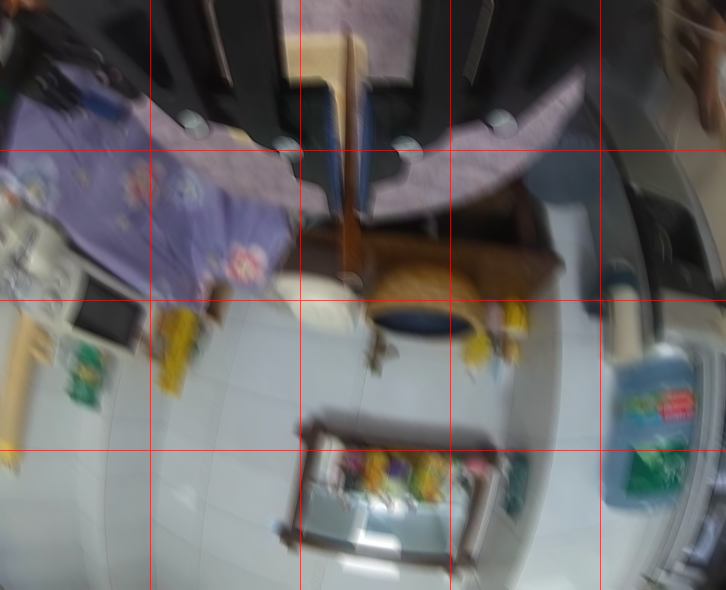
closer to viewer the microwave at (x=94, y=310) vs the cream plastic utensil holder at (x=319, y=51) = The cream plastic utensil holder.
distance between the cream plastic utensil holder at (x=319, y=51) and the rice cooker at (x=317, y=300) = 58.3 centimetres.
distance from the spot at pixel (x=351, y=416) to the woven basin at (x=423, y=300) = 59.1 centimetres.
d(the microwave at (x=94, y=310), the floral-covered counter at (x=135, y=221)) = 33.2 centimetres.
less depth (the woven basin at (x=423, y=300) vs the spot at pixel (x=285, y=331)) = The woven basin at (x=423, y=300).
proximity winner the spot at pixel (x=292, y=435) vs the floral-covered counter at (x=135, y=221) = The floral-covered counter at (x=135, y=221).
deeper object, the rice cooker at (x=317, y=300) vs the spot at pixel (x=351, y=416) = The spot at pixel (x=351, y=416).
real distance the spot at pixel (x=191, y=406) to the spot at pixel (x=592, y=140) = 179.9 centimetres.
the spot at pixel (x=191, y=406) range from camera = 118.7 centimetres.
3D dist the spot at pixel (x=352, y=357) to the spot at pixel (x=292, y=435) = 40.3 centimetres.
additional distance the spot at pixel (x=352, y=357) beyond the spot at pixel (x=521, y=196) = 35.4 centimetres.
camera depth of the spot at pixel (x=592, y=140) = 56.9 centimetres.
